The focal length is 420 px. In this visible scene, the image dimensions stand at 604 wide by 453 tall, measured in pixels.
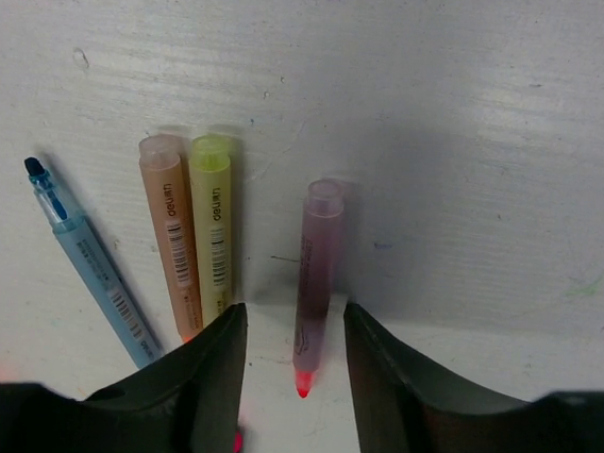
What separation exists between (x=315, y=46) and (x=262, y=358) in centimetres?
12.6

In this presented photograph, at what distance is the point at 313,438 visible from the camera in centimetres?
20.8

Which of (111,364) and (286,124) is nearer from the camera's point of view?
(286,124)

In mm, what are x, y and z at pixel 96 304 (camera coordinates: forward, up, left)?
(176, -33, 87)

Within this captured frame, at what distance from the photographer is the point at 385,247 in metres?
0.129

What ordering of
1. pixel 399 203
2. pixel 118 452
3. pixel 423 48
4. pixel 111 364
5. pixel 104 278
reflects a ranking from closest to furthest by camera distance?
pixel 118 452, pixel 423 48, pixel 399 203, pixel 104 278, pixel 111 364

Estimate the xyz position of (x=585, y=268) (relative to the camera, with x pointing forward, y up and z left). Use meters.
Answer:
(0.121, -0.012, -0.082)

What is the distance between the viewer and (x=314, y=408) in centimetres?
19.1

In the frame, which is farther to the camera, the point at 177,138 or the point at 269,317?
the point at 269,317

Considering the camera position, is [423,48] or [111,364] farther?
[111,364]

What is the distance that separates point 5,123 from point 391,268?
0.423 feet

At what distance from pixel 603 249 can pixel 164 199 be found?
125 millimetres

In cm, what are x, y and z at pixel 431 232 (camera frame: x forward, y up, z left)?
(12.3, -0.2, -3.8)

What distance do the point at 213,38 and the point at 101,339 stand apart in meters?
0.150

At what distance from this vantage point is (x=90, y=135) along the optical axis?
4.91 inches

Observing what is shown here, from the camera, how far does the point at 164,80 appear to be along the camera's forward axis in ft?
0.361

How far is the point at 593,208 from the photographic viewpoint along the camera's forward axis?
0.359 ft

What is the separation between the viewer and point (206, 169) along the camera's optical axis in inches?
4.47

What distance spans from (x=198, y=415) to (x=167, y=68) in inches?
3.30

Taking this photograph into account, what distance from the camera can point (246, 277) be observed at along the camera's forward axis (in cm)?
14.8

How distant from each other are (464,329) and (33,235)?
0.162 m

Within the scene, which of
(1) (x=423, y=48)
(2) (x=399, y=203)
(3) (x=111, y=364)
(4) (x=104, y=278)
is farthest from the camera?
(3) (x=111, y=364)

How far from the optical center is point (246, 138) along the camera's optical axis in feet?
0.381
